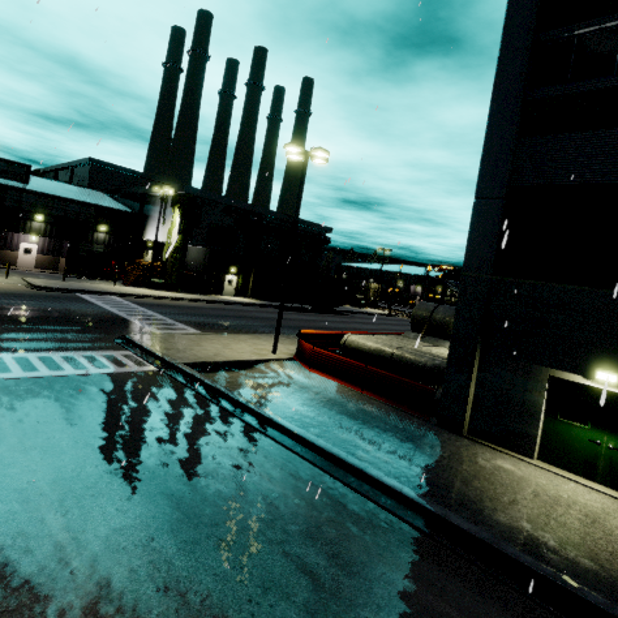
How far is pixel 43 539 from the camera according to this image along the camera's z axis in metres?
6.44

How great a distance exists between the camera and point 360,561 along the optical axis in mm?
6994

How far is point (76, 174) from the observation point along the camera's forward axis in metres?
68.1

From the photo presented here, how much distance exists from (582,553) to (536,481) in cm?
236

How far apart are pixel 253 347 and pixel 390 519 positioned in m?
13.8

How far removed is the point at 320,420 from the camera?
1371 cm

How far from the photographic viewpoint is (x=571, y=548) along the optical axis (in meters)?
8.66

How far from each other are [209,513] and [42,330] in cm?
1521

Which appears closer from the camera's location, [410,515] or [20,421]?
[410,515]

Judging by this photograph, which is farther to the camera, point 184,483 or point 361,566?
point 184,483

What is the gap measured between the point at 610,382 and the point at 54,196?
47301 millimetres

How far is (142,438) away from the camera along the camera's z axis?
33.0 ft

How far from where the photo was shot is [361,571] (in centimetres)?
676

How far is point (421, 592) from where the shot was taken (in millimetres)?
6509

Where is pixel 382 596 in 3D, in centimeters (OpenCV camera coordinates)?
(108, 411, 632)

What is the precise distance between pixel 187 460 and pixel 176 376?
614 cm

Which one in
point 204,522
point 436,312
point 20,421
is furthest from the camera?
point 436,312

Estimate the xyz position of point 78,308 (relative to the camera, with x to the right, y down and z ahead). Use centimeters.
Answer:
(-1391, -14, 2587)

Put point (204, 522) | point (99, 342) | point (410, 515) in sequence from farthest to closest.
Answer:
1. point (99, 342)
2. point (410, 515)
3. point (204, 522)

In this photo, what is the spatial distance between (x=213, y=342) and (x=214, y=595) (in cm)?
1557

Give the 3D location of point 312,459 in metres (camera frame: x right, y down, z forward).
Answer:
(0.10, 3.52, 10.19)

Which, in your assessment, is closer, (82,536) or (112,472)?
(82,536)

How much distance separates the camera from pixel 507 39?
12.7 m
